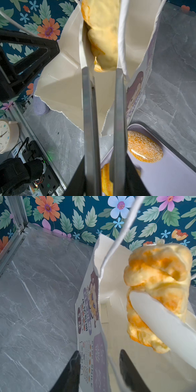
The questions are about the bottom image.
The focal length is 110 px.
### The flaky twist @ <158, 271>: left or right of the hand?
right

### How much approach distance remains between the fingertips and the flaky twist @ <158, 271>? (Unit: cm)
~3 cm

